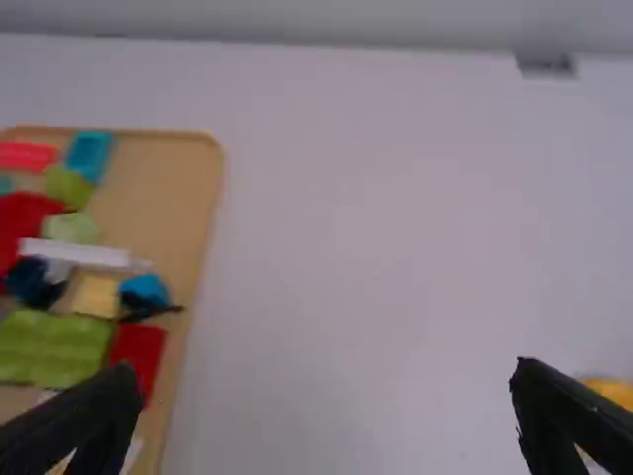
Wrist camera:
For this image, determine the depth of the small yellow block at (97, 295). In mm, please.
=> 333 millimeters
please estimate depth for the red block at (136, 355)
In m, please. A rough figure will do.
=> 0.31 meters
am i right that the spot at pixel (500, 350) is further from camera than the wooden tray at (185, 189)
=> No
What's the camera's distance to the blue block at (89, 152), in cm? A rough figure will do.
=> 39 centimeters
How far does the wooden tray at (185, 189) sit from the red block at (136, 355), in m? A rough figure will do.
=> 0.17 meters
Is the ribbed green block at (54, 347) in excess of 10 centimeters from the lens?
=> Yes
